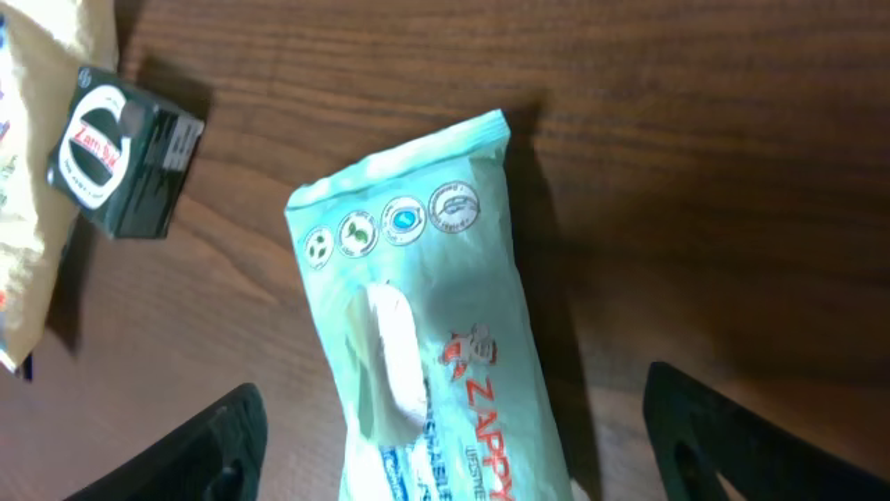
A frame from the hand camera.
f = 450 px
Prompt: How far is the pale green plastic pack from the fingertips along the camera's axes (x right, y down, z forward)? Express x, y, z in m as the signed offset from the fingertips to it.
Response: (-0.011, -0.041, 0.025)

